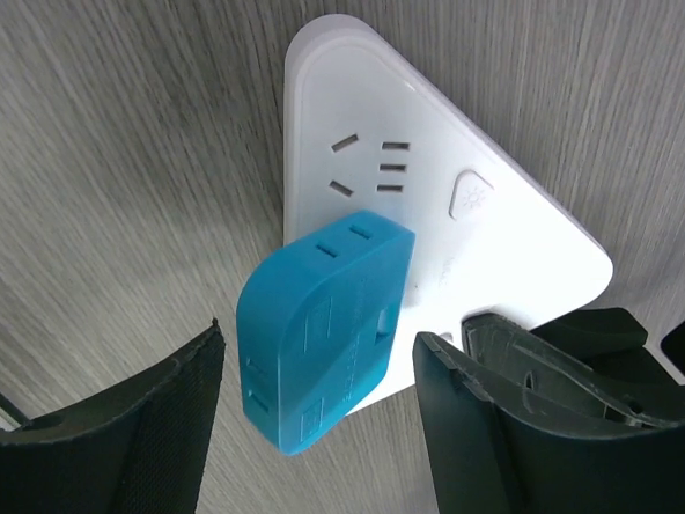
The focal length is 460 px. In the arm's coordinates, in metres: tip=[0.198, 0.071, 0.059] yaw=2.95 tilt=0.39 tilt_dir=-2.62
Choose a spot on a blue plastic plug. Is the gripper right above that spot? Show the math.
Blue plastic plug: at (325, 325)
Going straight down, the gripper lands at: (321, 335)
Offset right in the image ≈ -0.006 m
Offset up in the image ≈ 0.027 m
Image right, in the arm's axes = (cos(yaw), sin(yaw)) = (cos(2.95), sin(2.95)) = (-0.982, 0.190)
Image up, in the arm's axes = (-sin(yaw), cos(yaw)) = (-0.190, -0.982)
Move = offset right × image right + offset up × image up = -0.006 × (-0.982, 0.190) + 0.027 × (-0.190, -0.982) = (0.001, -0.028) m
Goal = tip + move = (0.198, 0.071) + (0.001, -0.028) = (0.199, 0.043) m
Length of the move = √(0.001² + (-0.028)²) = 0.028 m
Lined up (within 0.02 m)? 0.028 ≥ 0.02, so no
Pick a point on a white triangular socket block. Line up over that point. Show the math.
White triangular socket block: at (493, 221)
Going straight down, the gripper lands at: (321, 335)
Offset right in the image ≈ 0.053 m
Offset up in the image ≈ 0.037 m
Image right, in the arm's axes = (cos(yaw), sin(yaw)) = (cos(2.95), sin(2.95)) = (-0.982, 0.190)
Image up, in the arm's axes = (-sin(yaw), cos(yaw)) = (-0.190, -0.982)
Move = offset right × image right + offset up × image up = 0.053 × (-0.982, 0.190) + 0.037 × (-0.190, -0.982) = (-0.059, -0.026) m
Goal = tip + move = (0.198, 0.071) + (-0.059, -0.026) = (0.139, 0.045) m
Length of the move = √((-0.059)² + (-0.026)²) = 0.064 m
Lined up before the move (within 0.02 m)? 0.064 ≥ 0.02, so no
